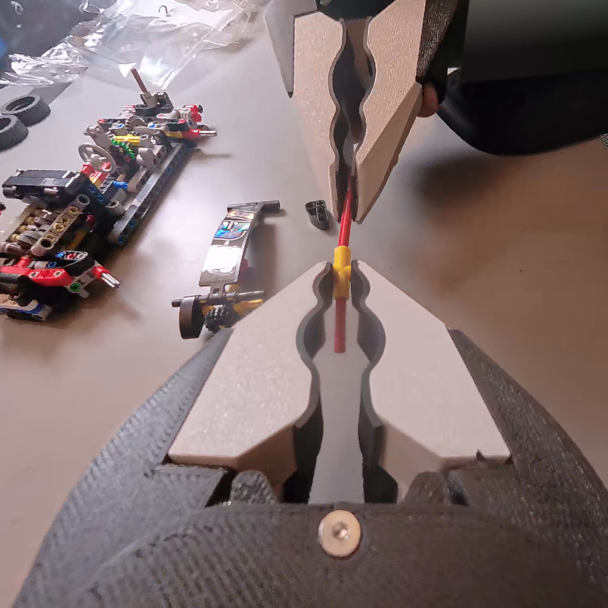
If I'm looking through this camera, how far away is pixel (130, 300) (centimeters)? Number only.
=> 24.6
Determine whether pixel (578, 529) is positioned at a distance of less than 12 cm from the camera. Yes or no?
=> yes
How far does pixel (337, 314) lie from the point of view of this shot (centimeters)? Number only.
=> 15.1
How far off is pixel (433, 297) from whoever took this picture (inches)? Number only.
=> 7.9
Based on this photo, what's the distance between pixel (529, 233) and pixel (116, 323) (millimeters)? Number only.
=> 275
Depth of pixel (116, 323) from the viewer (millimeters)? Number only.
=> 237
